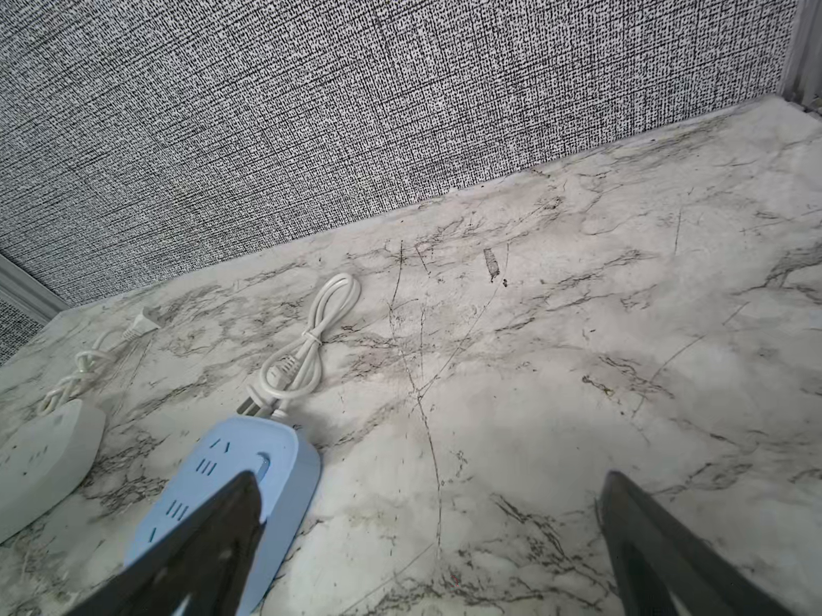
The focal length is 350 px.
Under 80 cm from my fingertips to the white socket block at 31,473? Write 1 for yes and 0 for no. 1
